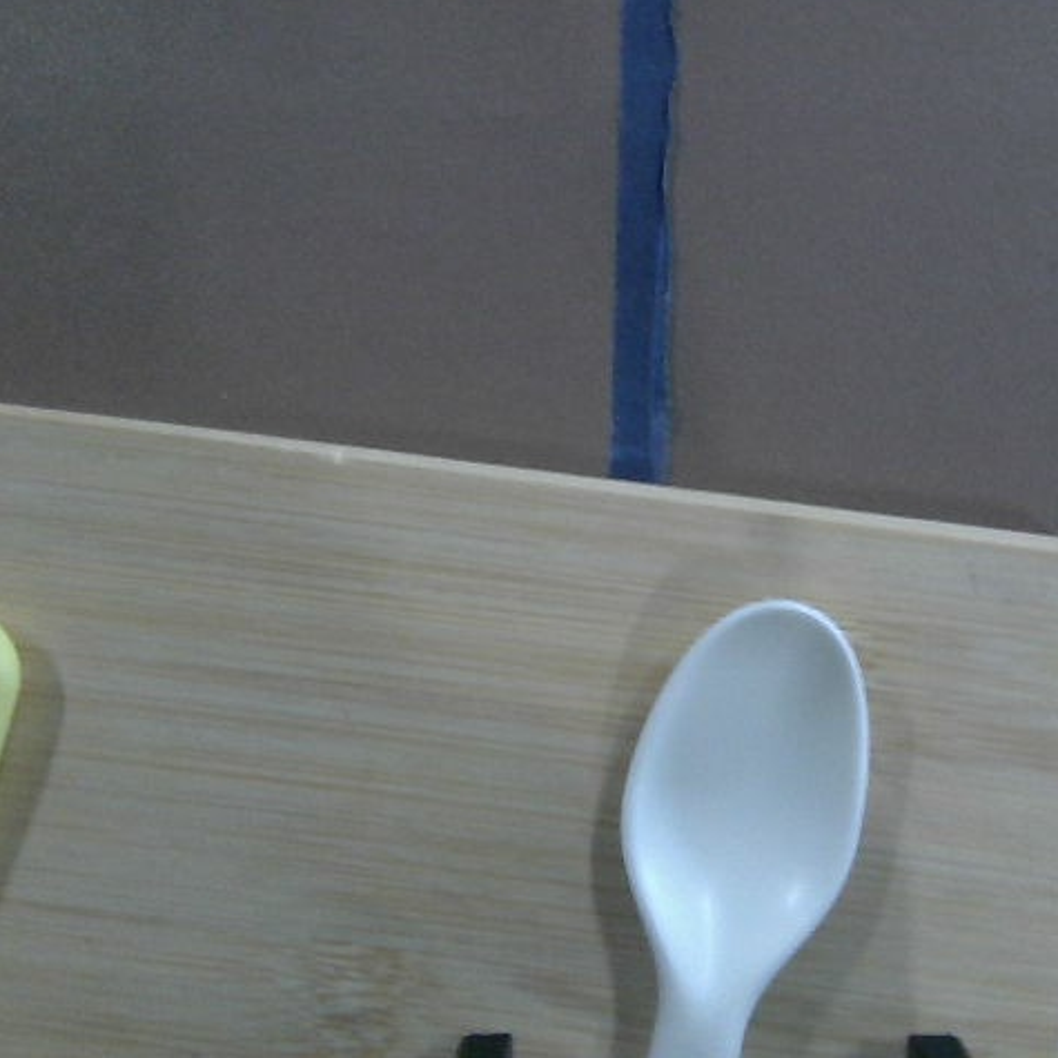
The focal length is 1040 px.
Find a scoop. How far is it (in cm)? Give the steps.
Pixel: (749, 778)
Endpoints: (622, 828), (860, 828)
Size in the image = 860 - 622 = 238 px
True size ≈ 3.5 cm
Distance = focal length × true size / size in the image = 1040 × 3.5 / 238 = 15.3 cm
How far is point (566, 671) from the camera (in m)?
0.16
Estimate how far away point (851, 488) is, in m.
0.18
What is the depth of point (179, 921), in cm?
16.3
